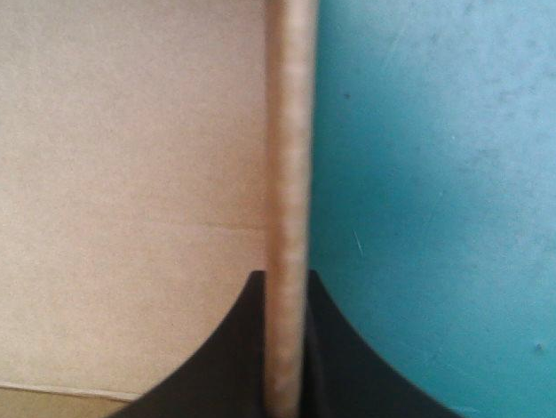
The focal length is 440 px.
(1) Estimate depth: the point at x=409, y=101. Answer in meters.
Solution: 0.154
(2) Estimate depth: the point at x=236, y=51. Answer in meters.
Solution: 0.160
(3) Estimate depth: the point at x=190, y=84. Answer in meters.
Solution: 0.167
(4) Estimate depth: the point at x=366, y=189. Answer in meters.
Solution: 0.167
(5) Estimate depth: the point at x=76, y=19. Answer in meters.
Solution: 0.169
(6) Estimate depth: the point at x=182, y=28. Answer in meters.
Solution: 0.162
